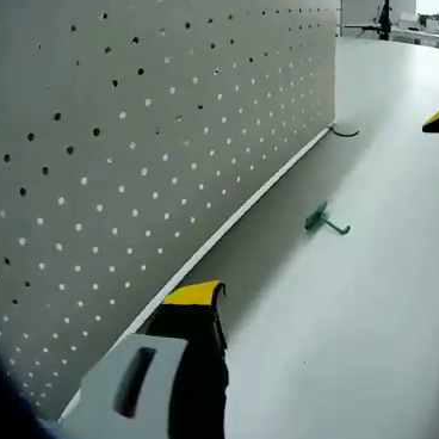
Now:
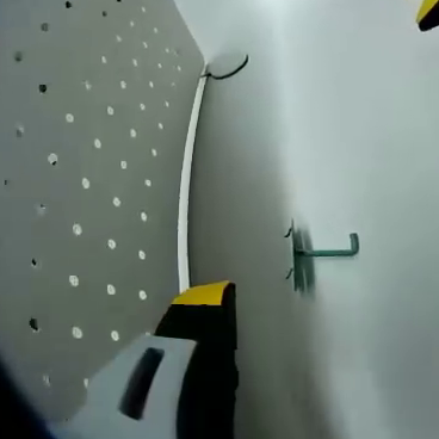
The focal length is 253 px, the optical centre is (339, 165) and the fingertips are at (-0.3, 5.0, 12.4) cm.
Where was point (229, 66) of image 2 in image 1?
[346, 130]
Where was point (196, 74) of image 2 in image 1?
[324, 123]
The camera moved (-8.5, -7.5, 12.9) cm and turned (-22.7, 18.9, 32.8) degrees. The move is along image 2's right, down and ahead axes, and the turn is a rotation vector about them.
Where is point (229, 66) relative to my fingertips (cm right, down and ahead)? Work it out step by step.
Same point in image 1: (346, 130)
Lens distortion: too large to triangulate
Depth ≈ 26.8 cm
Right of the camera ≈ -13.3 cm
Down from the camera ≈ -12.0 cm
From the fingertips = (right, down, depth) − fingertips = (-13.3, -12.0, 26.8) − (-0.3, 5.0, 12.4) = (-13.0, -17.0, 14.4) cm
Between the fingers? no
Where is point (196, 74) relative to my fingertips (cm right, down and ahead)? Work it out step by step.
Same point in image 1: (324, 123)
Lens distortion: too large to triangulate
Depth ≈ 24.1 cm
Right of the camera ≈ -16.4 cm
Down from the camera ≈ -10.4 cm
From the fingertips = (right, down, depth) − fingertips = (-16.4, -10.4, 24.1) − (-0.3, 5.0, 12.4) = (-16.1, -15.4, 11.7) cm
Between the fingers? no
